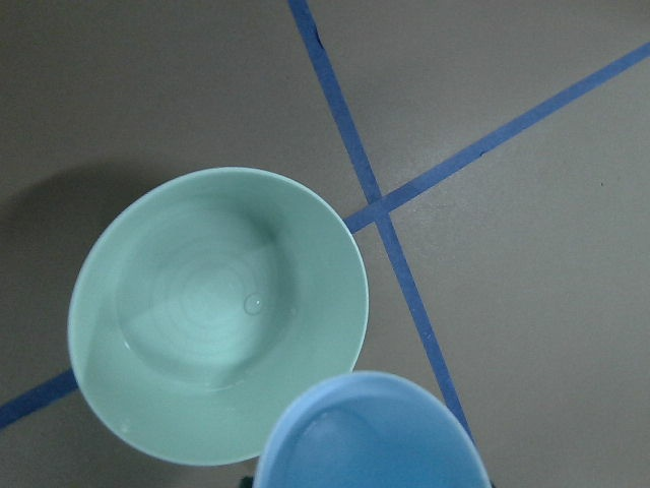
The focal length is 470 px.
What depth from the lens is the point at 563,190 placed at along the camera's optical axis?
0.324 m

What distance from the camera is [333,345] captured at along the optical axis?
216 millimetres

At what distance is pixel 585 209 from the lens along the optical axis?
33.7 centimetres

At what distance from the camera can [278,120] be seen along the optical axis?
0.228 meters

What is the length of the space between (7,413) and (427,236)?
22.0 centimetres

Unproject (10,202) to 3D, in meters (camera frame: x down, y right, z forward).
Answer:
(-0.015, -0.123, 0.183)

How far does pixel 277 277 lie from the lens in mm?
230

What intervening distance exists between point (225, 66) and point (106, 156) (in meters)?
0.067

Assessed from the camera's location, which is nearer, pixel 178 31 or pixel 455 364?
pixel 178 31

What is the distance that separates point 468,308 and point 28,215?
0.795 ft

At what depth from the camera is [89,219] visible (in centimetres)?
19.6

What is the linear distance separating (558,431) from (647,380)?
0.114 m

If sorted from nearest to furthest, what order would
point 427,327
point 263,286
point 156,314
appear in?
point 156,314
point 263,286
point 427,327

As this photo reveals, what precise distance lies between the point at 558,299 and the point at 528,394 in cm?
7.1

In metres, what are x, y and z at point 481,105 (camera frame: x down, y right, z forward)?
(-0.083, 0.095, 0.283)

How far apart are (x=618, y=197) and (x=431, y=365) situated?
20.1 centimetres

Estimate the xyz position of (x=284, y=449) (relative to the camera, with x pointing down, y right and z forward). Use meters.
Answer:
(0.075, -0.014, 0.168)

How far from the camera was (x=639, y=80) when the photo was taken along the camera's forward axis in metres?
0.348

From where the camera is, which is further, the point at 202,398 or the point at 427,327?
the point at 427,327

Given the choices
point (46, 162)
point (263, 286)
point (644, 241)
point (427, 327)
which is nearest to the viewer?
point (46, 162)

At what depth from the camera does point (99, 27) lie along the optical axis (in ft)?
0.624

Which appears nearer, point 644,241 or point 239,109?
point 239,109

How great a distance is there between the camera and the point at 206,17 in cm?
20.8
